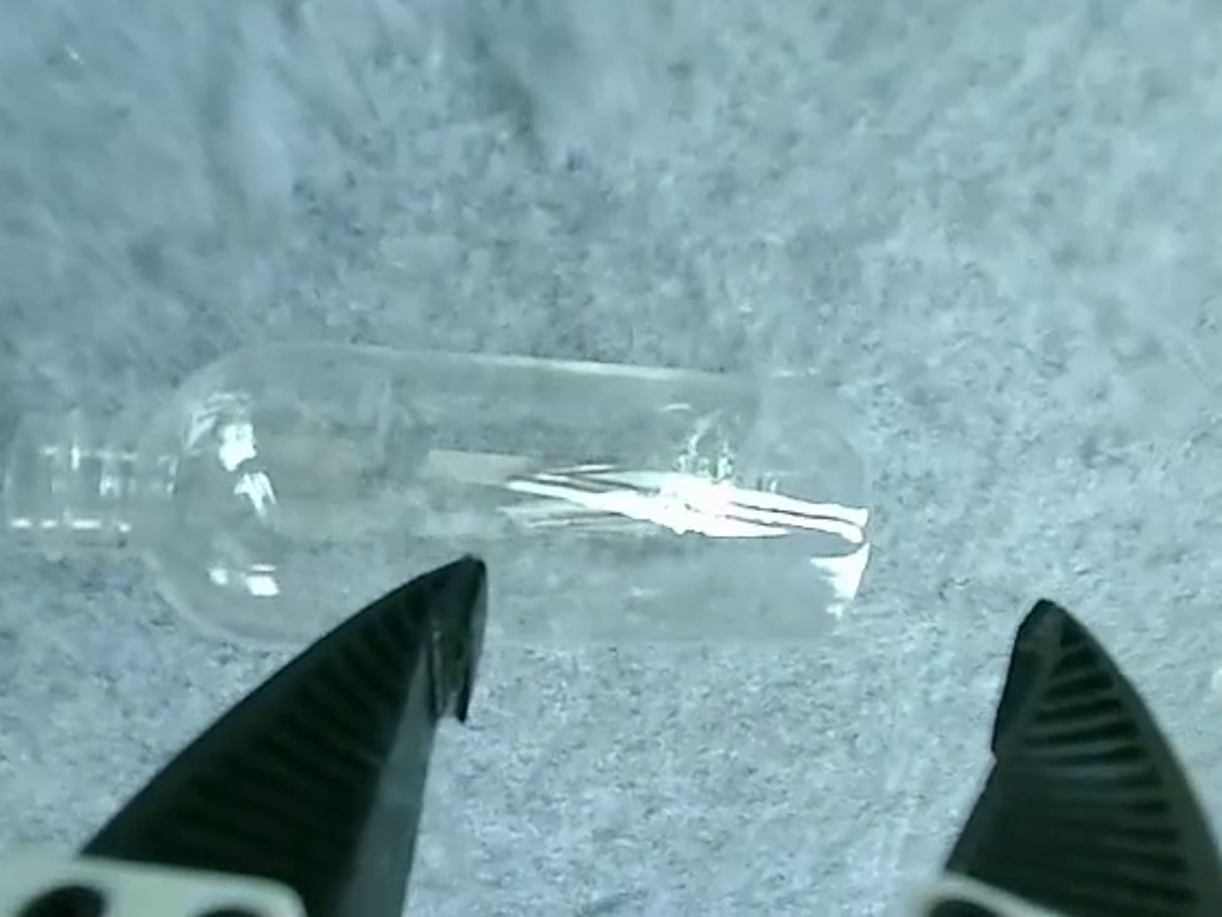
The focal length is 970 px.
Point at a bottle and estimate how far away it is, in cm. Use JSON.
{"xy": [639, 504], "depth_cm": 16.9}
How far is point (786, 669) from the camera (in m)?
0.202
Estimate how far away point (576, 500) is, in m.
0.166
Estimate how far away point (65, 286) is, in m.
0.128
